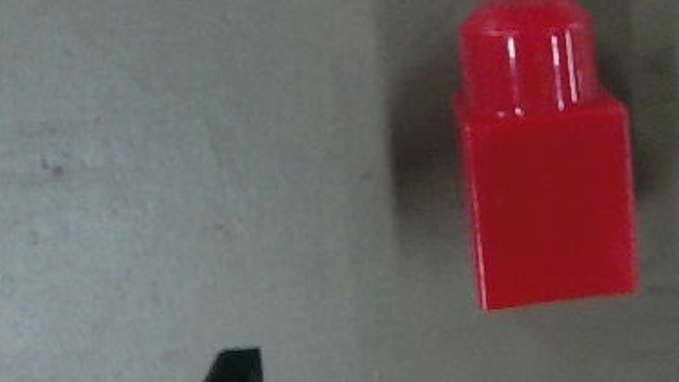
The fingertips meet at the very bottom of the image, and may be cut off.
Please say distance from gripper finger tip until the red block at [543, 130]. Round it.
The red block at [543, 130] is 5 cm away.

